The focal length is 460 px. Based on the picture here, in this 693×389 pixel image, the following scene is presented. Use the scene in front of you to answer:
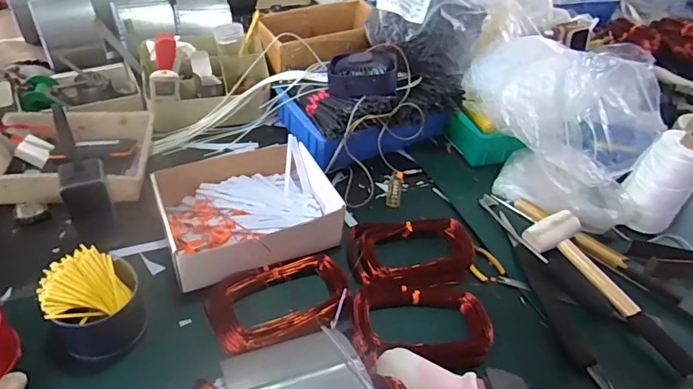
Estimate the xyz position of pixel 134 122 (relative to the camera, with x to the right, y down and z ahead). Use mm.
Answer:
(-373, -127, 784)

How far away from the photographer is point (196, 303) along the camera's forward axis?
1.961ft

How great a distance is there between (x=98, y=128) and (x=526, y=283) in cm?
74.1

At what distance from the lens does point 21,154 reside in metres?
0.72

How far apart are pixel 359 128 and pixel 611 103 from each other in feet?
1.43

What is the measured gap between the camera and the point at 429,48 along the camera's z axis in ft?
2.75

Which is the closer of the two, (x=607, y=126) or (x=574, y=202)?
(x=574, y=202)

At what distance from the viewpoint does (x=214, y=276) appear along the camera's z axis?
2.025 ft

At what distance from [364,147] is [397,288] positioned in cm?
26.1

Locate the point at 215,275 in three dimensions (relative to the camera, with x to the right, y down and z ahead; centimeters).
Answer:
(-18.0, 11.1, 61.8)

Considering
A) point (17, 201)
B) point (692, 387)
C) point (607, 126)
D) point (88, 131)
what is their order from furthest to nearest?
point (607, 126)
point (88, 131)
point (17, 201)
point (692, 387)

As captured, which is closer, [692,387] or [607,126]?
[692,387]

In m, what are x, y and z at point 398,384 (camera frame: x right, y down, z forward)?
(0.039, 0.145, 0.352)

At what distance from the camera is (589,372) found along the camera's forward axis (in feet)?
1.93

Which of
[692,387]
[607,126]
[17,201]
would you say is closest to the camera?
[692,387]

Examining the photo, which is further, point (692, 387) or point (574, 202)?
point (574, 202)

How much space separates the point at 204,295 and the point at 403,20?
0.58m

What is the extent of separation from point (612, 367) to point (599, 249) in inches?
7.82

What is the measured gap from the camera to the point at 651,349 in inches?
24.74

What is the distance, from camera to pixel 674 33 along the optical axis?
54.25 inches

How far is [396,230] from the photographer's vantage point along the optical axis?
71.9 centimetres

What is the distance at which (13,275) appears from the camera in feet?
2.02

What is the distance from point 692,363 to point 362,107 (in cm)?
57.3
